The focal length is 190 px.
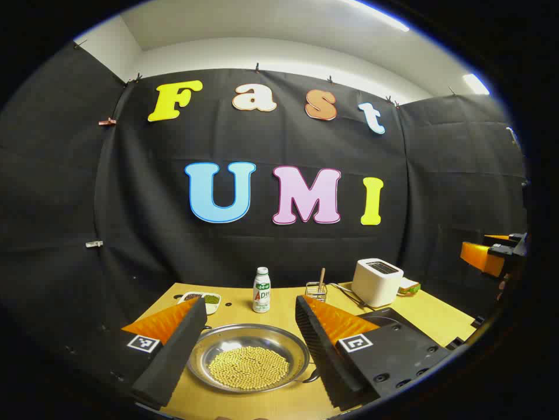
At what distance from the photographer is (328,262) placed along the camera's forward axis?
0.964 metres

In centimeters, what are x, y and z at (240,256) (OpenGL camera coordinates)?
(-18.7, -25.8, -86.5)

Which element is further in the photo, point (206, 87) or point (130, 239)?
point (206, 87)

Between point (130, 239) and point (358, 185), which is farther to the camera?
point (358, 185)

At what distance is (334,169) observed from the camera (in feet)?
2.983

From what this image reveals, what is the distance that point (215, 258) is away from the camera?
0.831 m

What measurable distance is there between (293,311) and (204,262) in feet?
1.587

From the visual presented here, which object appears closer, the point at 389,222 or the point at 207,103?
the point at 207,103

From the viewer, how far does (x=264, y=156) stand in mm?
851

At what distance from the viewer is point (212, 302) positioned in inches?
24.11

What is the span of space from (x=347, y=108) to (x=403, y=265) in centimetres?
121.4

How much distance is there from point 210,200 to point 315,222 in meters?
0.534

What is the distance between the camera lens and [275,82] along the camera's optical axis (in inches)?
32.17

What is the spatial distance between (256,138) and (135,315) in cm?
122.7

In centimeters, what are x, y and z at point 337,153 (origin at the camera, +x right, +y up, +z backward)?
(30.7, 33.0, -90.2)

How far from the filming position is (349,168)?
91.1cm

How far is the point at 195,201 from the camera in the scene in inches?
31.80

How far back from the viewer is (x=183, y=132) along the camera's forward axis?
0.779 m

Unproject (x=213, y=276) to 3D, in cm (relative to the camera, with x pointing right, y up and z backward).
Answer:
(-31.1, -36.9, -81.9)

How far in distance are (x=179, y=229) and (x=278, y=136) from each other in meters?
0.694

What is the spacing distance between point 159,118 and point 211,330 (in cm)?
112.5
